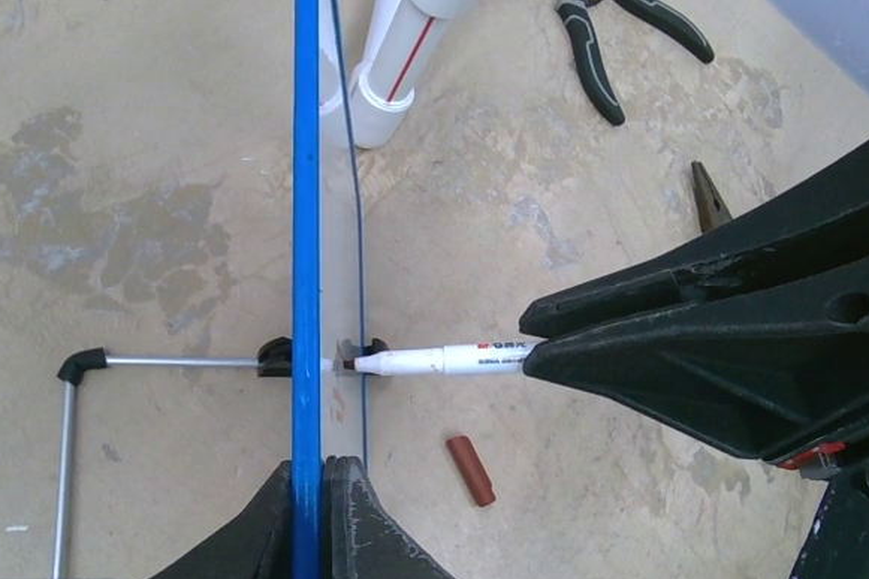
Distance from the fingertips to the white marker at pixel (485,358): 3.0 inches.
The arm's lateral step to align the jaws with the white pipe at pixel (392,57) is 1.1 inches to the right.
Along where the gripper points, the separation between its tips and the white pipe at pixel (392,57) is 9.8 inches.
